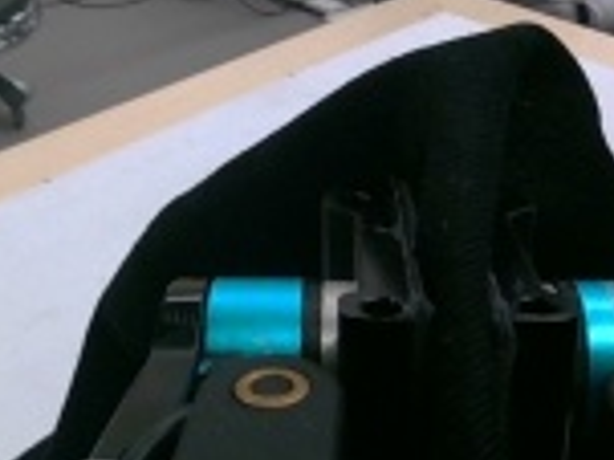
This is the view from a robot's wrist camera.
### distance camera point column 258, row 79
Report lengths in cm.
62.0 cm

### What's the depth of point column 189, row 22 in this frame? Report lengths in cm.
231.8 cm

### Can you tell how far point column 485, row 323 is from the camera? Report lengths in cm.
8.6 cm

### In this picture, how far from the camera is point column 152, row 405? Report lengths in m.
0.078 m

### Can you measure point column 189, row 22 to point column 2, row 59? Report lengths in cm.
49.7 cm

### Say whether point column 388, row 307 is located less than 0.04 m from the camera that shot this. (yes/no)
no

